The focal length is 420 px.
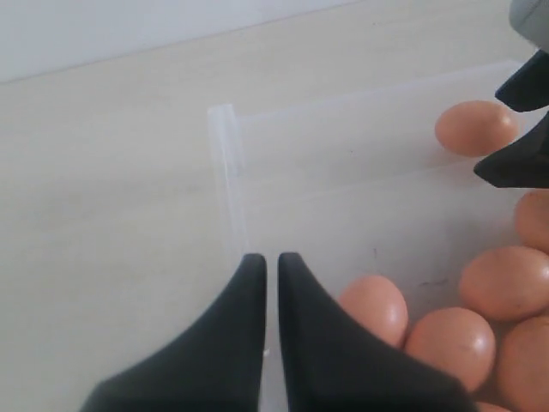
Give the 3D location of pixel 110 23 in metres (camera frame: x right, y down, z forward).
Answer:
(-0.180, -0.180, 0.471)

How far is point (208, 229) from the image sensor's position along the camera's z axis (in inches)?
13.47

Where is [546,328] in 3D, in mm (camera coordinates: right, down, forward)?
(141, 73, 219)

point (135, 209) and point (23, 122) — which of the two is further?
point (23, 122)

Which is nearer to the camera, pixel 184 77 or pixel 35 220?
pixel 35 220

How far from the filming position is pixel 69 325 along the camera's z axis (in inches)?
12.26

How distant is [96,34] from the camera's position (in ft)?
1.573

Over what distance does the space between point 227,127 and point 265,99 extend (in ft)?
0.164

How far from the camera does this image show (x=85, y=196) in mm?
384

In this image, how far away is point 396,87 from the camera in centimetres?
40.5

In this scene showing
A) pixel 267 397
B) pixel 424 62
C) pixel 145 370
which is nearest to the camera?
pixel 145 370

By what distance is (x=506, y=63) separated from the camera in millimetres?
402

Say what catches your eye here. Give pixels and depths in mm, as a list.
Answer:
- lone egg (476, 128): 314 mm

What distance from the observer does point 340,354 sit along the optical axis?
0.220ft

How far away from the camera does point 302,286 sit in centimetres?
9.5

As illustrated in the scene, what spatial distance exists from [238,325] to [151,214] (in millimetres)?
301

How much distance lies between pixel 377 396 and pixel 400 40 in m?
0.448

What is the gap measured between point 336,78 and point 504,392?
0.999 feet
